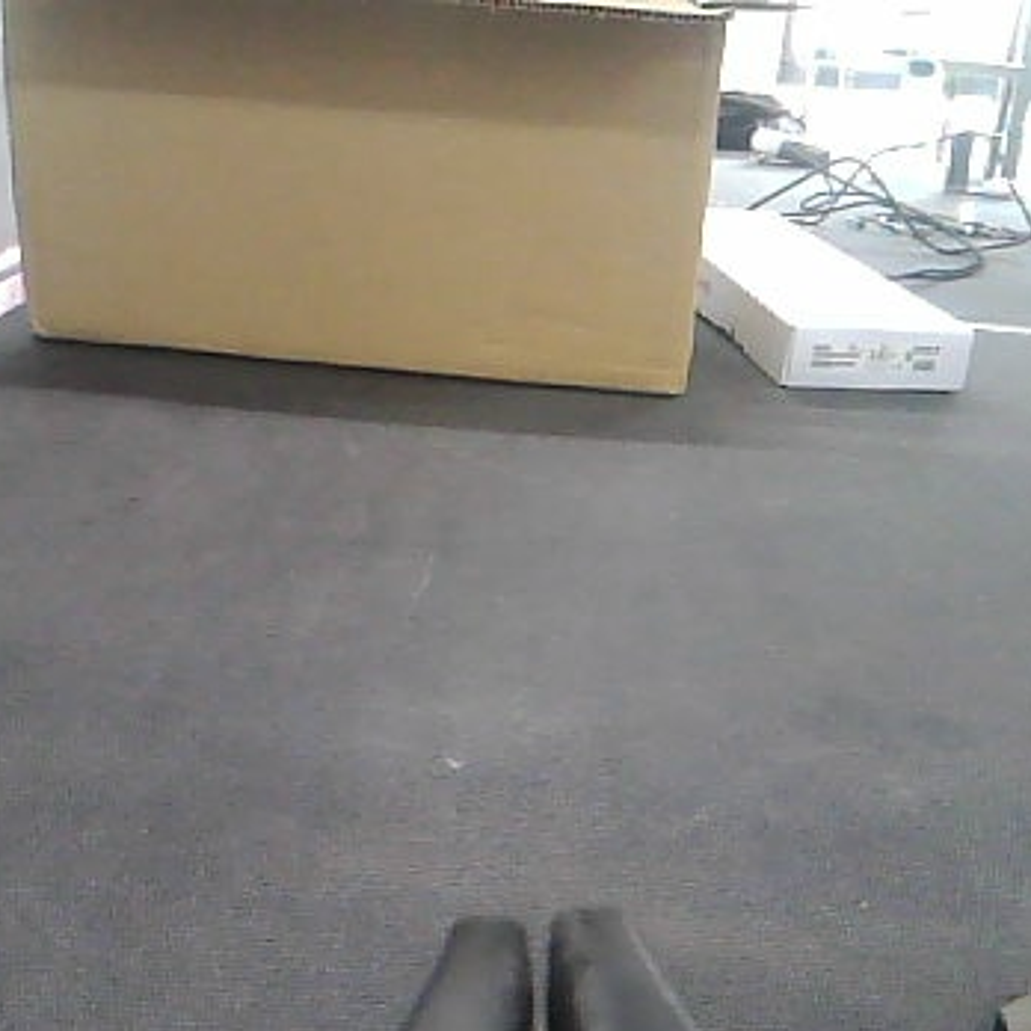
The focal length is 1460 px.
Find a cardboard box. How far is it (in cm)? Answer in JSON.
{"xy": [407, 185], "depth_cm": 95.4}
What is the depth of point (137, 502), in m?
0.736
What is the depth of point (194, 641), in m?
0.587
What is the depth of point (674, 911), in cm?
43.4
